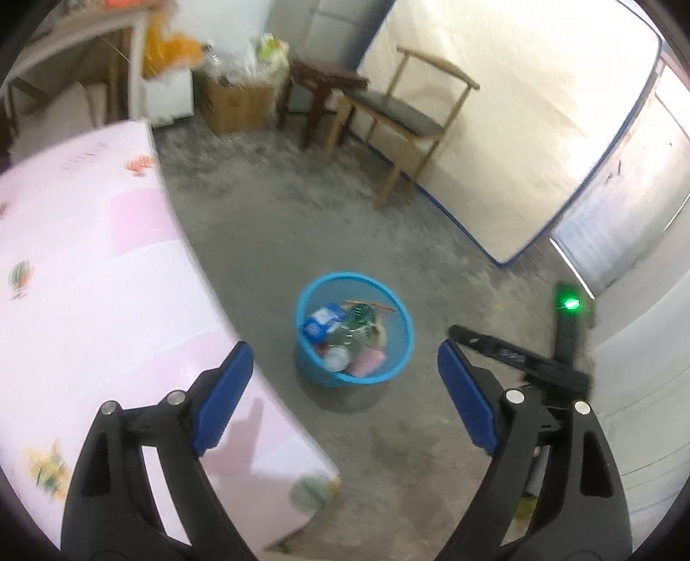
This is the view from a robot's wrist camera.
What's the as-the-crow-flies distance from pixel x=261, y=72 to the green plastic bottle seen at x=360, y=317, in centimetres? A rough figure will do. ~136 centimetres
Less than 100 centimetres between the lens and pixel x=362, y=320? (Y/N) Y
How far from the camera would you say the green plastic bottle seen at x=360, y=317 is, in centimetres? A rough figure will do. ~57 centimetres
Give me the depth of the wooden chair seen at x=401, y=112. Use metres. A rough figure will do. ~0.93 metres
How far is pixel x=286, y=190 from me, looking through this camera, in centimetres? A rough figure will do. ~102 centimetres
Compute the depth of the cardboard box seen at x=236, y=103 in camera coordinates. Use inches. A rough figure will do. ~40 inches
